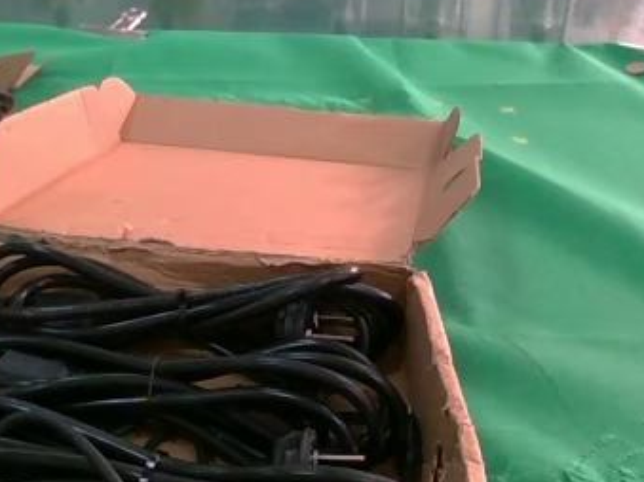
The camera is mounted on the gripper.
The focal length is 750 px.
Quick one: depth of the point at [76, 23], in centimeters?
The camera is 270 cm from the point at [76, 23].
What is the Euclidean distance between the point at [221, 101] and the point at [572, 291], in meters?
My estimate is 0.28 m.
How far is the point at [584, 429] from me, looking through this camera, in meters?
Approximately 0.32 m.
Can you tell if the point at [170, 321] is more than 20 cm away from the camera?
yes
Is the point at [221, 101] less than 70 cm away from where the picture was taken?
yes
